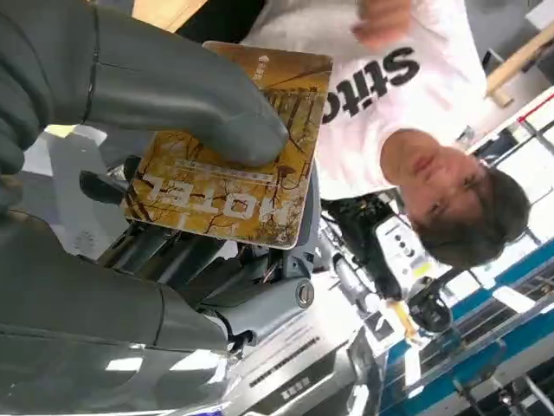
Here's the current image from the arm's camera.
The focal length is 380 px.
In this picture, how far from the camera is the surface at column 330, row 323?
5.77 m

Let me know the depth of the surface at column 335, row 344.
5.70 m

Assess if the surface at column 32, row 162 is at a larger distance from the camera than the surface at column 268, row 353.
no

